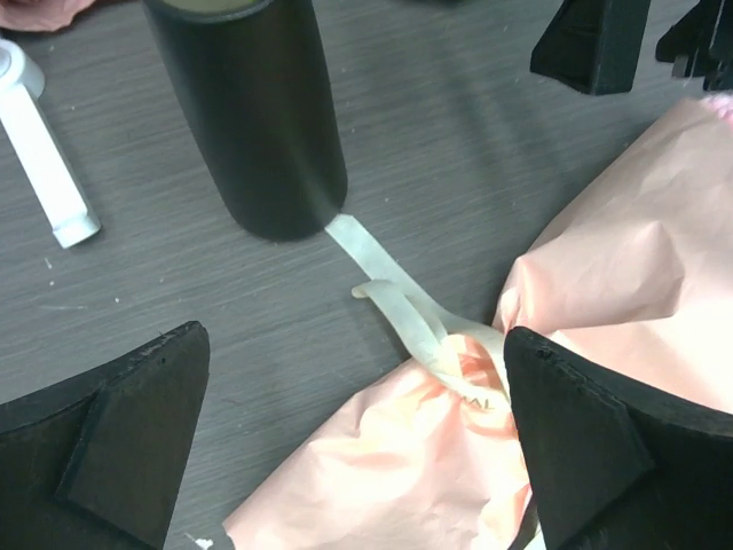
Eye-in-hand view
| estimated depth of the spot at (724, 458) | 2 in |
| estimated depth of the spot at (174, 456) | 5 in |
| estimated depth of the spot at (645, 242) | 12 in |
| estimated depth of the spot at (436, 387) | 13 in |
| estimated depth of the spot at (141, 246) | 15 in |
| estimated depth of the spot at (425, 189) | 16 in |
